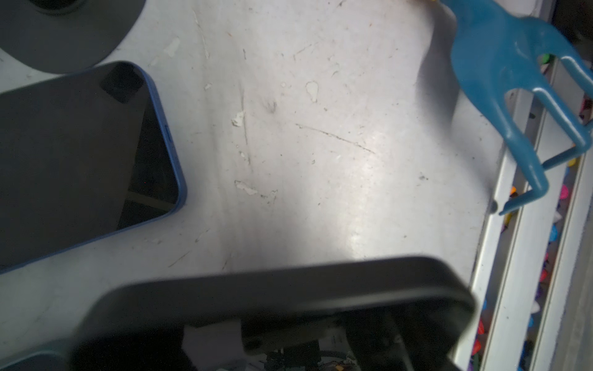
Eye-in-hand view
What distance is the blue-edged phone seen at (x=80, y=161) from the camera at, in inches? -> 3.8 in
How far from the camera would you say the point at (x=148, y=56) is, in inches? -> 4.1 in
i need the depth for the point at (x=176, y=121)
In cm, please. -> 10.6 cm
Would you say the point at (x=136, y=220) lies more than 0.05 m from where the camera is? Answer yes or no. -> yes
